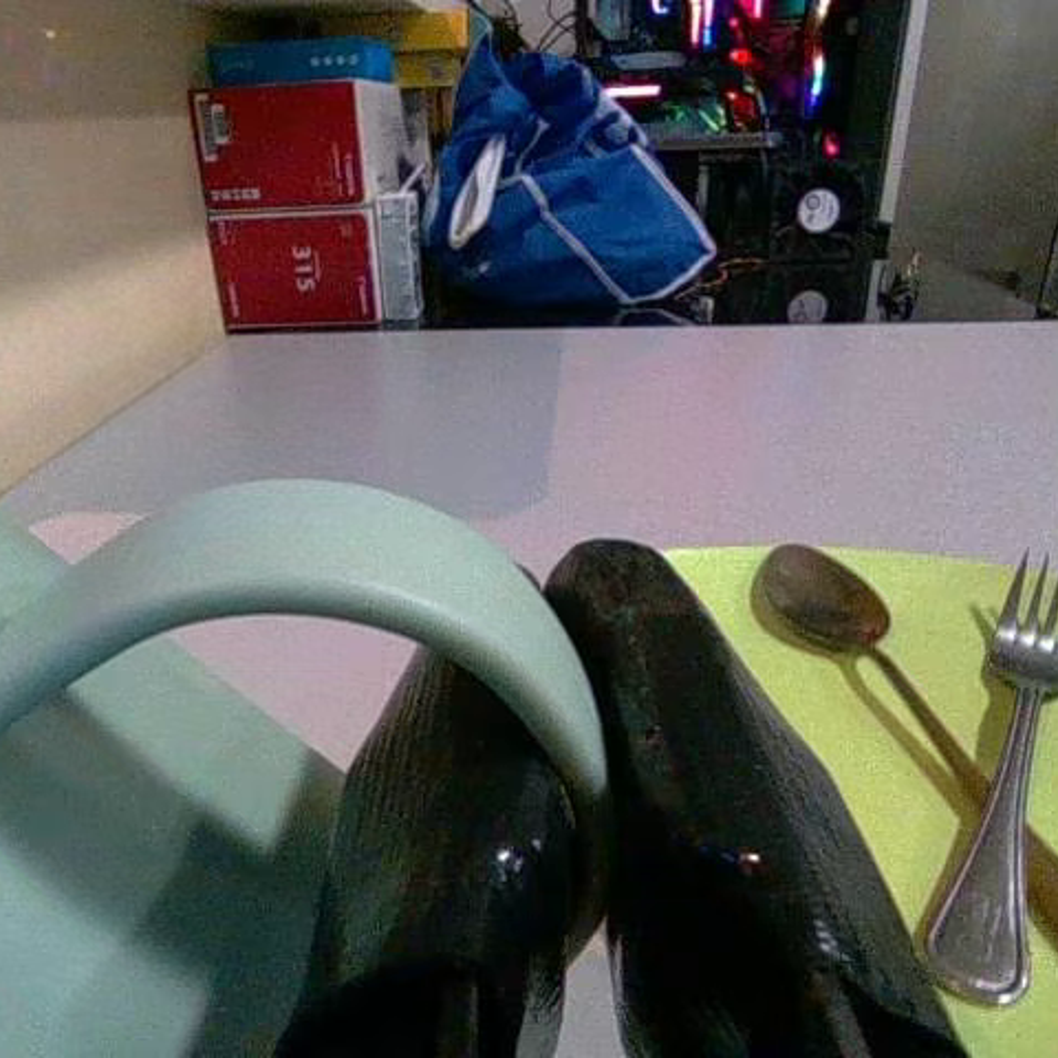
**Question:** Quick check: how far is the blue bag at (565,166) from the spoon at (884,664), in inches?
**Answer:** around 28 inches

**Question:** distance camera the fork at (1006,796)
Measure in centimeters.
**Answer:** around 22 centimeters

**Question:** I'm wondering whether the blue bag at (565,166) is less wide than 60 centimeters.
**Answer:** yep

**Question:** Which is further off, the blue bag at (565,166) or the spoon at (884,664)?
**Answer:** the blue bag

